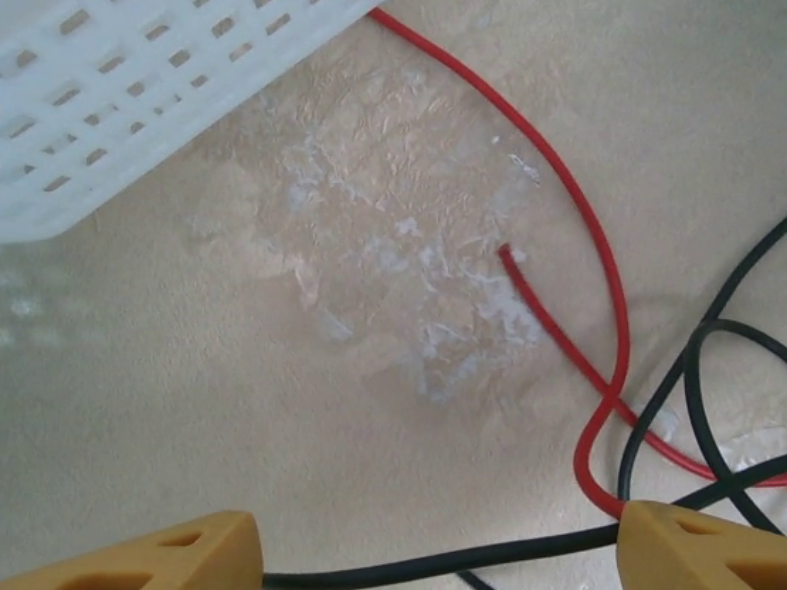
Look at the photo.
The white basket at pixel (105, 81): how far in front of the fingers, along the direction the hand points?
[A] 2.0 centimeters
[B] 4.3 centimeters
[B]
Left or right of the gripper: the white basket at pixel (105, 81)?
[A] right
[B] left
[B]
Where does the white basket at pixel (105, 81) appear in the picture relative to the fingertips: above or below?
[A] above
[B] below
[A]
